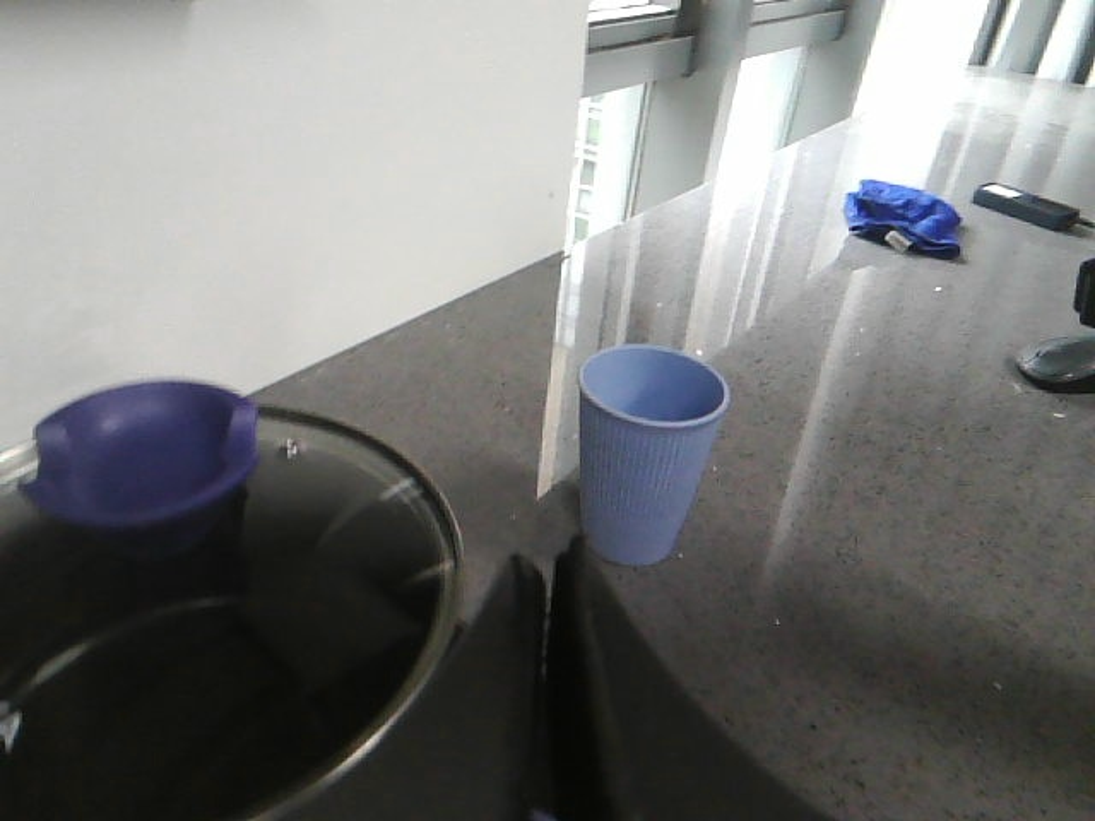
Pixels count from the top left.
In this image, the depth of the cup is roughly 48 cm.
The cup is roughly 7 cm across.
Physically, the cup is about 12 cm in length.
The camera is separated from the blue cloth by 100 cm.
